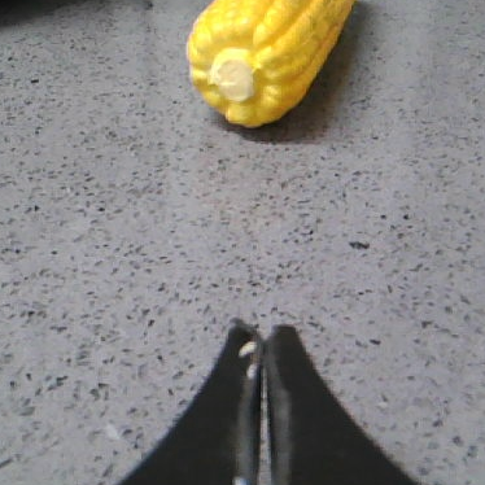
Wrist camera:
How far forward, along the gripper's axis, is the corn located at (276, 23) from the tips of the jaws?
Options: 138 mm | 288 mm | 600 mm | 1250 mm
138 mm
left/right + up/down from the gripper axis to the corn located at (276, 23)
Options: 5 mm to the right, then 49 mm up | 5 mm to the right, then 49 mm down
5 mm to the right, then 49 mm up
